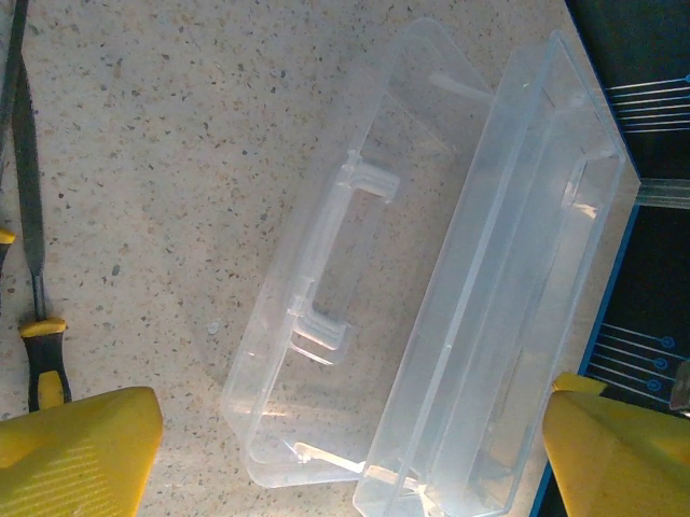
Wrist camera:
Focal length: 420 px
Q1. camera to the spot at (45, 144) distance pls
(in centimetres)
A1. It's 17.6 cm away.

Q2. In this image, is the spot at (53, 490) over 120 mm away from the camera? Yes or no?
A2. No.

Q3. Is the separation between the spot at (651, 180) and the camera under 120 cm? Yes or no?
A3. Yes.

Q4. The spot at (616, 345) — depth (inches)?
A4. Close to 28.3 in.

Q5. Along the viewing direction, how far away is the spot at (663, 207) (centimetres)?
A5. Its depth is about 73.4 cm.

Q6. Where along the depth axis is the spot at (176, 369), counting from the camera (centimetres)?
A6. I'd say 23.3 cm.

